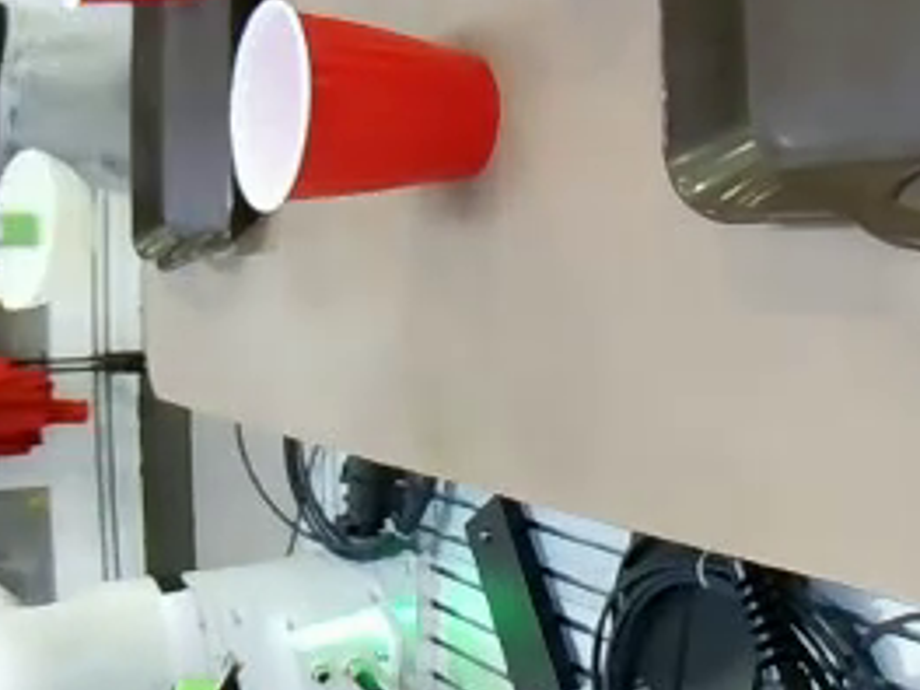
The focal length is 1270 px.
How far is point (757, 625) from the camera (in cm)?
63.1
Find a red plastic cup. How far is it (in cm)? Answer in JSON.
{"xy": [348, 106], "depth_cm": 54.6}
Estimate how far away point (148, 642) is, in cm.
93.8
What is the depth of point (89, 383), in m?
4.00
